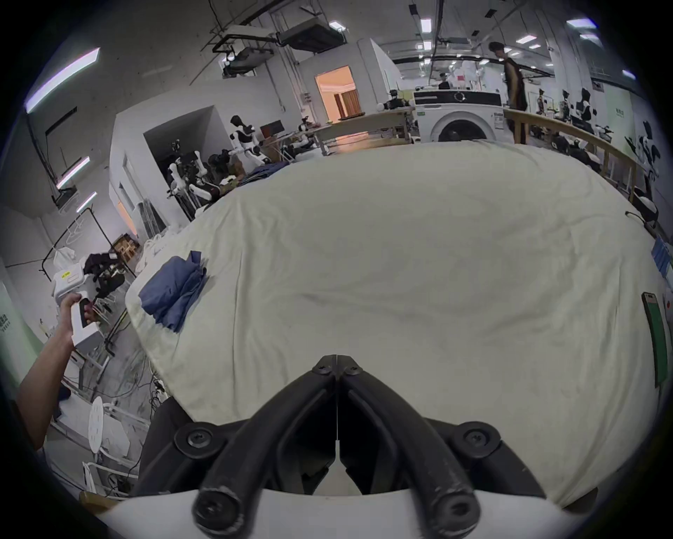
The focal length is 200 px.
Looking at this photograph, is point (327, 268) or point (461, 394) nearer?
point (461, 394)

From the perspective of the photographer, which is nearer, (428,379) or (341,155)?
(428,379)

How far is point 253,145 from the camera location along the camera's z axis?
10.297 feet

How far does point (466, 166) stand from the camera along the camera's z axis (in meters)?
0.42

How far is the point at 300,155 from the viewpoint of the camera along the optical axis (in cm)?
356.3

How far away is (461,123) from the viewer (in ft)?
2.85

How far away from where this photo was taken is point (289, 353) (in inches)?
7.64

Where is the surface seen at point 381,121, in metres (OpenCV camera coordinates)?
(0.331, -1.085, 1.182)

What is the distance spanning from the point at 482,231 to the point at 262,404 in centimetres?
35.0

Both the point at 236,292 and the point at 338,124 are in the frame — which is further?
the point at 338,124

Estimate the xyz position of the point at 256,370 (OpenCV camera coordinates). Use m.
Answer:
(-0.087, 0.109, 0.188)

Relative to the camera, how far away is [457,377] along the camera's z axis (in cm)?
12.9

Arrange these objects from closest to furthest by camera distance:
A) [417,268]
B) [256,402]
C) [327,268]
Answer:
[256,402] → [417,268] → [327,268]

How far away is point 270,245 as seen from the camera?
1.219 feet

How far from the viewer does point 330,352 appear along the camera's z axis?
0.18m

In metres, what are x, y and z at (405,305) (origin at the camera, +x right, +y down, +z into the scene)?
(0.071, 0.037, 0.197)

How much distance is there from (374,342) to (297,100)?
21.796ft

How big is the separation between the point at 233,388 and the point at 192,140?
21.742 feet

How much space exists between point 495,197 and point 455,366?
13.19 inches

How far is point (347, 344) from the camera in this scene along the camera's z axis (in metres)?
0.18

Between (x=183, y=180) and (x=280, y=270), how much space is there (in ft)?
10.63

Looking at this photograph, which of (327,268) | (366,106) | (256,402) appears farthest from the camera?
(366,106)
